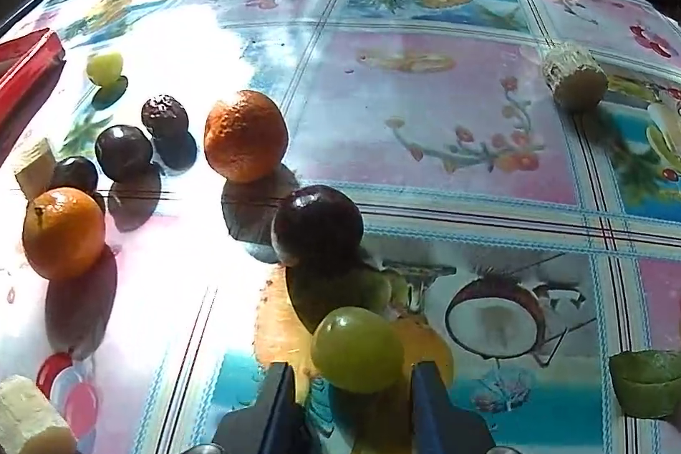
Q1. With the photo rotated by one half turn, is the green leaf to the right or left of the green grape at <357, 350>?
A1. Left.

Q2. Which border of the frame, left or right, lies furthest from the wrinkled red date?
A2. Right.

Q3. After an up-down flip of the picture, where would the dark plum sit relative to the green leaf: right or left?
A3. Left.

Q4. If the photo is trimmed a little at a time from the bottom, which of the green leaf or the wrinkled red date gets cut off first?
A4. The green leaf.

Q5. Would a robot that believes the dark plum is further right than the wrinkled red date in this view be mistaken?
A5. No.

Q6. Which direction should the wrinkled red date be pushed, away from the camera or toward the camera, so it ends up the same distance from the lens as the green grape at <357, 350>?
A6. Toward the camera.

